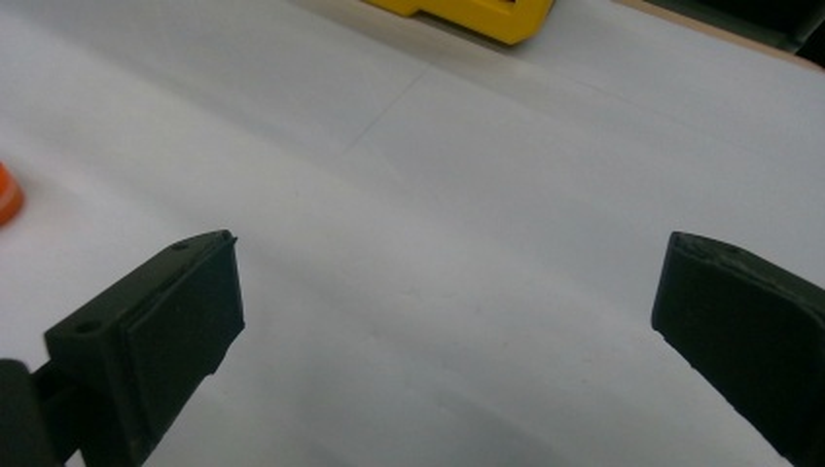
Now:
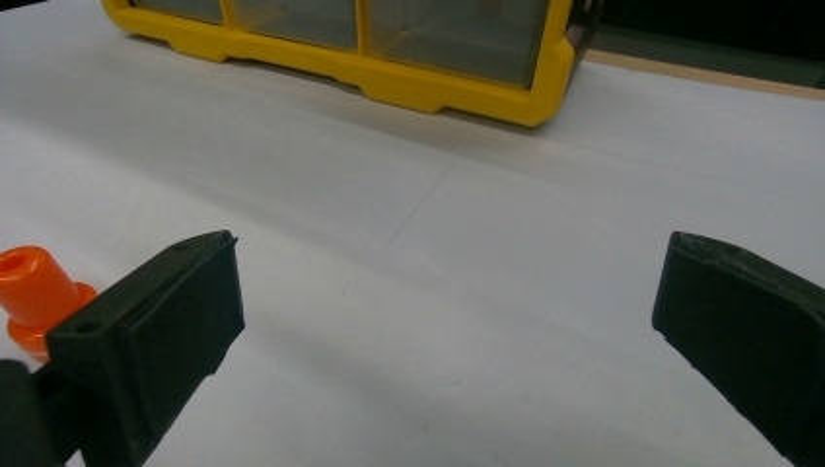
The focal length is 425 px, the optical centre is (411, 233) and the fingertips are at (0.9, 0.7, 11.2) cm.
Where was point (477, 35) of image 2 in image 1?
out of view
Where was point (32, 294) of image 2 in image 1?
out of view
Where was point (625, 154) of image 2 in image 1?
[598, 88]
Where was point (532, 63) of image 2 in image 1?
out of view
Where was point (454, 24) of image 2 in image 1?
out of view
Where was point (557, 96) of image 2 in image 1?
[540, 14]
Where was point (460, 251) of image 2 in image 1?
[424, 165]
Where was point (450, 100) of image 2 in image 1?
[426, 3]
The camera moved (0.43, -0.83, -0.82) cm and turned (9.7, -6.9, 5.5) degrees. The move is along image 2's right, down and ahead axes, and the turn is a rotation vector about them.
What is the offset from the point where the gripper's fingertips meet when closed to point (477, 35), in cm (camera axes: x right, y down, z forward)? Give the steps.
In image 1: out of view, so can't triangulate
Depth ≈ 24.8 cm
Right of the camera = (x - centre x) * depth / focal length = (477 - 411) * 24.8 / 425 = 3.9 cm
Down from the camera = (y - centre y) * depth / focal length = (35 - 233) * 24.8 / 425 = -11.6 cm
From the fingertips = (right, down, depth) - fingertips = (3.9, -11.6, 24.8) - (0.9, 0.7, 11.2) = (3.0, -12.3, 13.6) cm
Between the fingers? no
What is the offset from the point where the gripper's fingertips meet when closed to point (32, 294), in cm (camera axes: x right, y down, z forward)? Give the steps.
In image 1: out of view, so can't triangulate
Depth ≈ 13.0 cm
Right of the camera = (x - centre x) * depth / focal length = (32 - 411) * 13.0 / 425 = -11.6 cm
Down from the camera = (y - centre y) * depth / focal length = (294 - 233) * 13.0 / 425 = 1.9 cm
From the fingertips = (right, down, depth) - fingertips = (-11.6, 1.9, 13.0) - (0.9, 0.7, 11.2) = (-12.5, 1.2, 1.8) cm
Between the fingers? no
